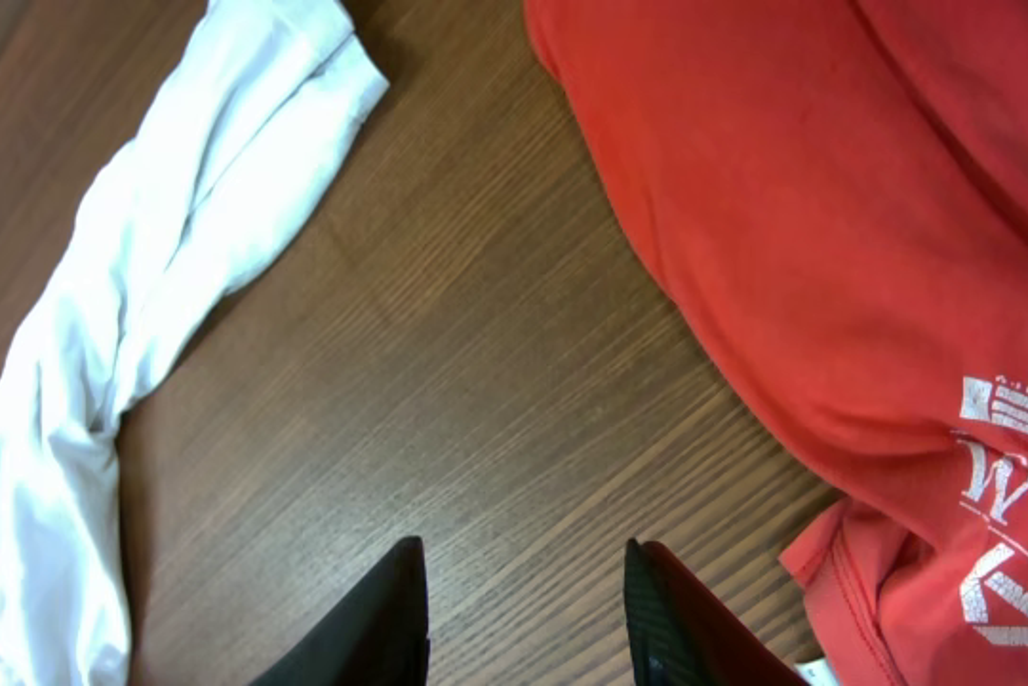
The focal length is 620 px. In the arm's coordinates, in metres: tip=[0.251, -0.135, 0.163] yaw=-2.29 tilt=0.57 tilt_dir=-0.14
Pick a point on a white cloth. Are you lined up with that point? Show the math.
White cloth: pixel (200, 199)
Going straight down, the gripper lands at: (682, 442)
Error right in the image: about -0.264 m
Error up in the image: about 0.126 m
Image right, in the arm's axes = (cos(yaw), sin(yaw)) = (cos(-2.29), sin(-2.29)) = (-0.659, -0.752)
Image up, in the arm's axes = (-sin(yaw), cos(yaw)) = (0.752, -0.659)
Move = error right * image right + error up * image up = -0.264 * (-0.659, -0.752) + 0.126 * (0.752, -0.659) = (0.269, 0.115) m
New position = tip + move = (0.251, -0.135) + (0.269, 0.115) = (0.520, -0.020) m
Length of the move = sqrt(0.269^2 + 0.115^2) = 0.293 m
Lined up (within 0.02 m)? 0.293 >= 0.02, so no
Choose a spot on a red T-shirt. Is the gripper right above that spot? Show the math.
Red T-shirt: pixel (878, 170)
Going straight down, the gripper lands at: (682, 442)
Error right in the image: about 0.071 m
Error up in the image: about 0.101 m
Image right, in the arm's axes = (cos(yaw), sin(yaw)) = (cos(-2.29), sin(-2.29)) = (-0.659, -0.752)
Image up, in the arm's axes = (-sin(yaw), cos(yaw)) = (0.752, -0.659)
Move = error right * image right + error up * image up = 0.071 * (-0.659, -0.752) + 0.101 * (0.752, -0.659) = (0.029, -0.120) m
New position = tip + move = (0.251, -0.135) + (0.029, -0.120) = (0.280, -0.255) m
Length of the move = sqrt(0.029^2 + (-0.120)^2) = 0.123 m
Lined up (within 0.02 m)? 0.123 >= 0.02, so no
